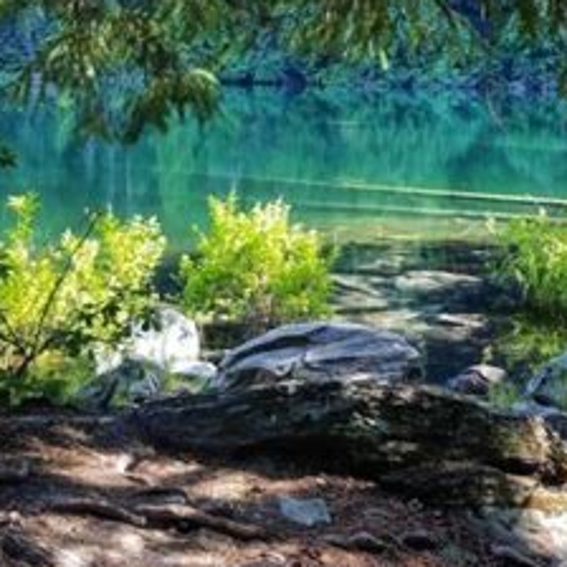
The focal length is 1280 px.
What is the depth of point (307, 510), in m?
5.586
